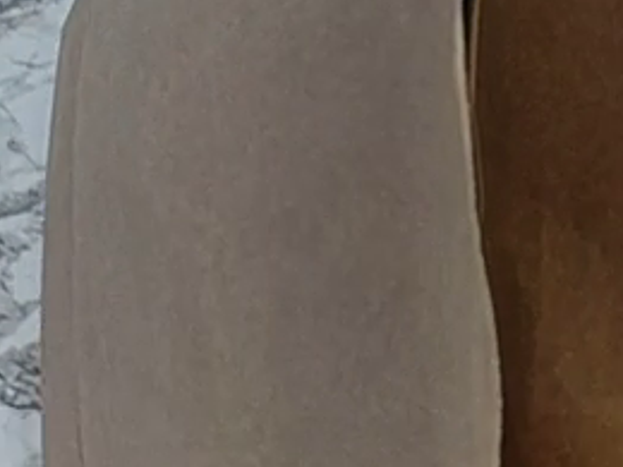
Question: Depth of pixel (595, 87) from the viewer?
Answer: That's 0.193 m.

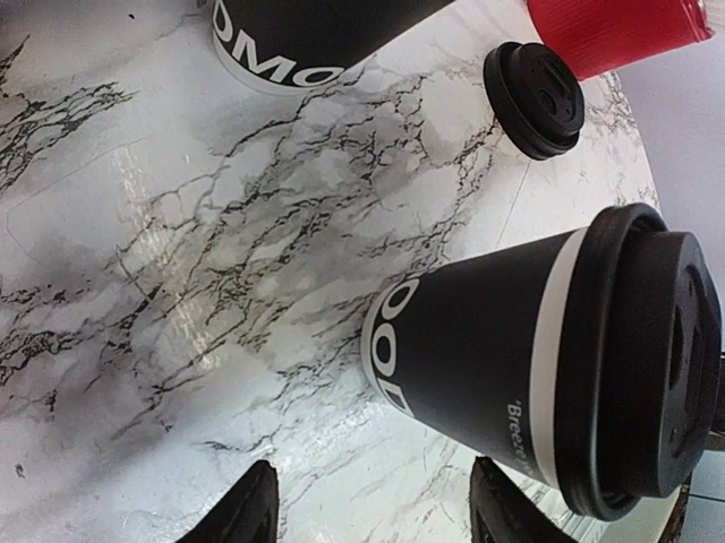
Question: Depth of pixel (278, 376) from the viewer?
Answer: That's 0.141 m.

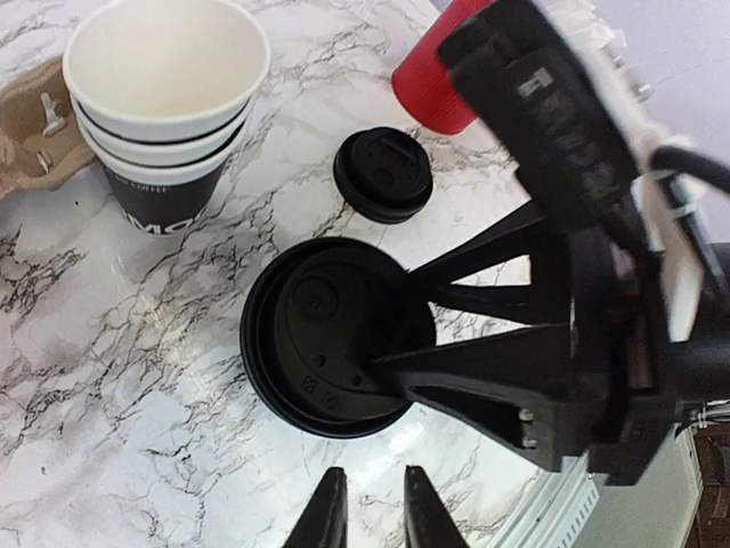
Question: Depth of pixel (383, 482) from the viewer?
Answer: That's 0.263 m.

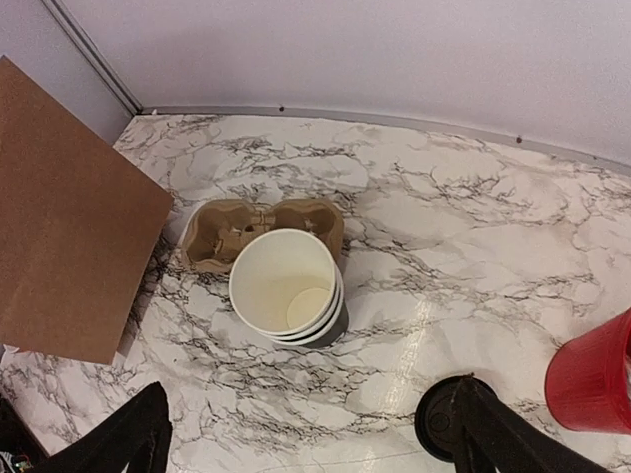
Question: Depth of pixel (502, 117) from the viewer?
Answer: That's 0.437 m.

